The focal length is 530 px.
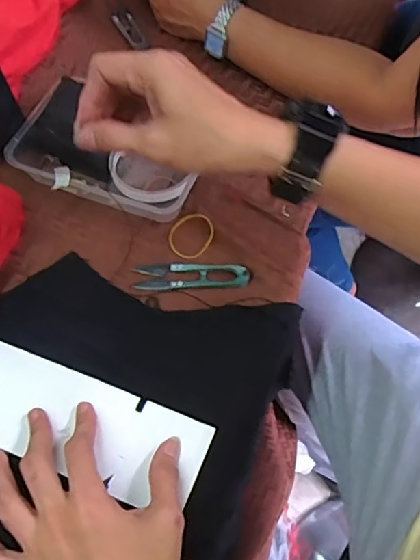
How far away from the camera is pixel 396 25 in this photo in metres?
0.792

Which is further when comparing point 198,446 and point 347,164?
point 198,446

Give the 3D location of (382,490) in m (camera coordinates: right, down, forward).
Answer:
(0.162, 0.194, 0.486)

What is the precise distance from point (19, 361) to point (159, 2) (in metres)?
0.409

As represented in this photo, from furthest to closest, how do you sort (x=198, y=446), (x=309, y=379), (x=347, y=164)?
(x=309, y=379) → (x=198, y=446) → (x=347, y=164)

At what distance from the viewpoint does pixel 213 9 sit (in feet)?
1.835

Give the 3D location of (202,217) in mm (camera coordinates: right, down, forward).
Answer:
(-5, -59, 491)

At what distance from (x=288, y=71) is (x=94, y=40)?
0.760 feet

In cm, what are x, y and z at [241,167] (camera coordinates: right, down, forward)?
(2.1, -7.2, 33.7)

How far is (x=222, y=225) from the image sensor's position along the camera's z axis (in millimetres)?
491

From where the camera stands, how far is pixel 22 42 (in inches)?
22.44

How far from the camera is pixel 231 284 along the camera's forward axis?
18.44 inches

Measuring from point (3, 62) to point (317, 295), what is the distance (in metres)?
0.422

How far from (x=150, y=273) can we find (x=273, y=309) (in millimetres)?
113

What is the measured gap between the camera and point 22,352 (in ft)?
1.464

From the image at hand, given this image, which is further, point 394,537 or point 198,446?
point 394,537

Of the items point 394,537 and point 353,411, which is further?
point 353,411

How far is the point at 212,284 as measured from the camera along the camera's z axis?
469mm

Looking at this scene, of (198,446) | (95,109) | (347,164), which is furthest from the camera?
(198,446)

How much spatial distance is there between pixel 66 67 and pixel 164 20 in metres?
0.121

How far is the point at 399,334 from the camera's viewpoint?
572mm

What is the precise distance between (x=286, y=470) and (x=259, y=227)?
437 millimetres

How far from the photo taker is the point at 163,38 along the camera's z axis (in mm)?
615
